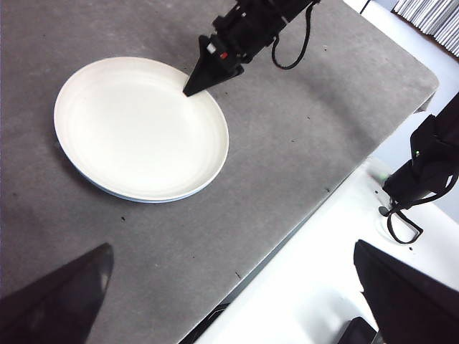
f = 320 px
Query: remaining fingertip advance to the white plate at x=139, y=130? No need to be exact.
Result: Close to 34 centimetres.
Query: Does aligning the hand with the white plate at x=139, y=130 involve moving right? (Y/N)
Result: N
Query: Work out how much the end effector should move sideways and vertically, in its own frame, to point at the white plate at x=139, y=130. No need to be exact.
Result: It's 13 centimetres left and 3 centimetres down.
